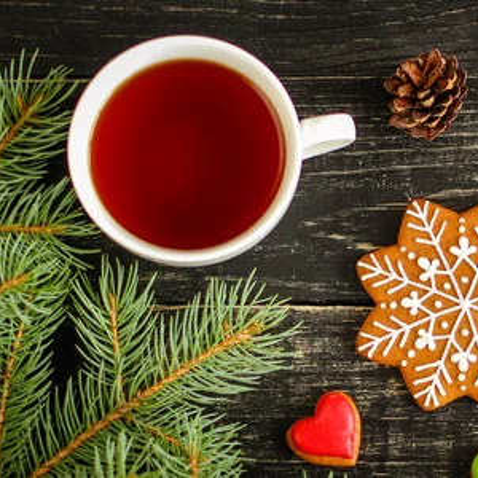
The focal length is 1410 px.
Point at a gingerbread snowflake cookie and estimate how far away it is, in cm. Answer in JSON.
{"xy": [464, 305], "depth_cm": 61.6}
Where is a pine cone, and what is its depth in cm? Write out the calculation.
Position in the image: (426, 94)
Edge pixels: (408, 133), (446, 56)
Size in pixels = √((446 - 408)² + (133 - 56)²) = 86 px
True size ≈ 3.6 cm
Depth = focal length × true size / size in pixels = 1410 × 3.6 / 86 = 59.0 cm
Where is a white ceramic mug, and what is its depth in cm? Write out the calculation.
Position in the image: (255, 74)
Edge pixels: (67, 144), (354, 137)
Size in pixels = √((354 - 67)² + (144 - 137)²) = 287 px
True size ≈ 11.2 cm
Depth = focal length × true size / size in pixels = 1410 × 11.2 / 287 = 55.0 cm
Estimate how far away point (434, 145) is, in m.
0.62
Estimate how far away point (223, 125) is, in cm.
56.3
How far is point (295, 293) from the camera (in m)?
0.61
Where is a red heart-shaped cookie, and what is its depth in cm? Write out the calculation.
Position in the image: (329, 432)
Edge pixels: (303, 458), (354, 402)
Size in pixels = √((354 - 303)² + (458 - 402)²) = 76 px
True size ≈ 3.2 cm
Depth = focal length × true size / size in pixels = 1410 × 3.2 / 76 = 59.4 cm
